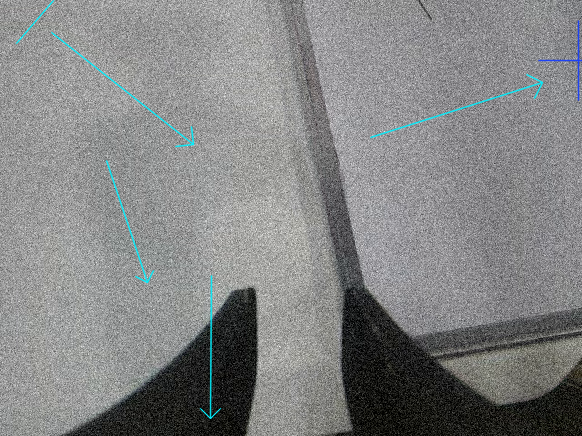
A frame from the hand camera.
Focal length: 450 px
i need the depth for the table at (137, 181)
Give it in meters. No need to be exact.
About 0.37 m.
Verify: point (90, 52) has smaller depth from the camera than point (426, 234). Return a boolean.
False
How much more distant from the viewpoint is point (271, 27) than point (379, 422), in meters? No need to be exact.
About 0.33 m further away.
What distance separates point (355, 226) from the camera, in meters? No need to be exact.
0.34 m from the camera.
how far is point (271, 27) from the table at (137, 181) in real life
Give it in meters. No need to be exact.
roughly 0.18 m
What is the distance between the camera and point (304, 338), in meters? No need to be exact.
The camera is 0.32 m from point (304, 338).
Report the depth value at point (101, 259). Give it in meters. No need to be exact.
Around 0.35 m.
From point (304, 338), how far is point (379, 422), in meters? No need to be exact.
Just about 0.25 m.
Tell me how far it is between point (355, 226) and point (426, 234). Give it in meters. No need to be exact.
0.05 m or so.
